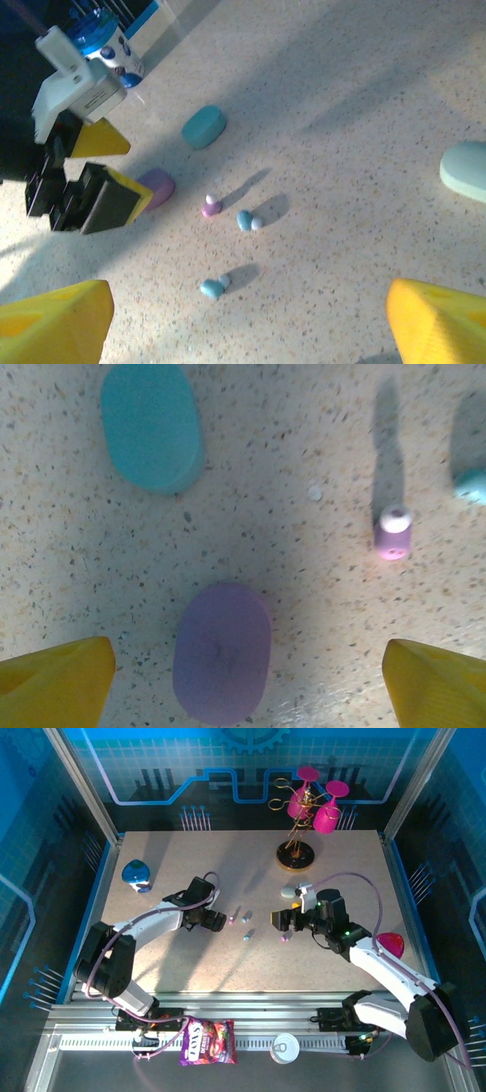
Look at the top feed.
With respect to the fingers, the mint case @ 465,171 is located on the right.
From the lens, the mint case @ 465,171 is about 220 millimetres away.
